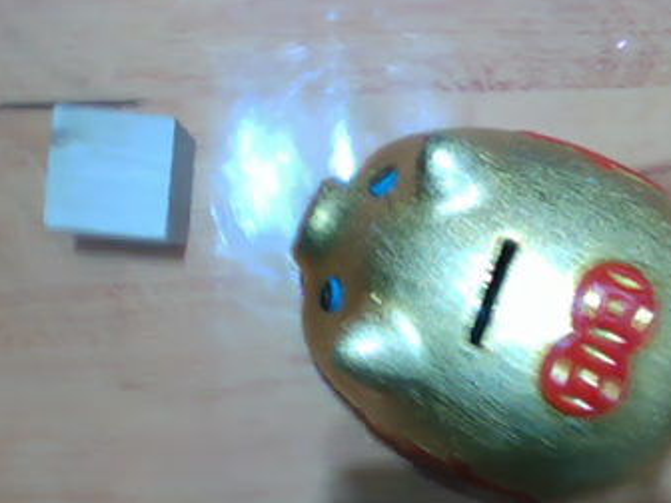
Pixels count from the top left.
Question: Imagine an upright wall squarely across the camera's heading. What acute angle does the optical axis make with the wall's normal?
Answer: roughly 86 deg

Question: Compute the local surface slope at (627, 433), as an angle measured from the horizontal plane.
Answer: roughly 35 deg

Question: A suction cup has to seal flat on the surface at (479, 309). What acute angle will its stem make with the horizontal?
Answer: roughly 76 deg

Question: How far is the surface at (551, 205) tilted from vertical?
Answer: roughly 65 deg

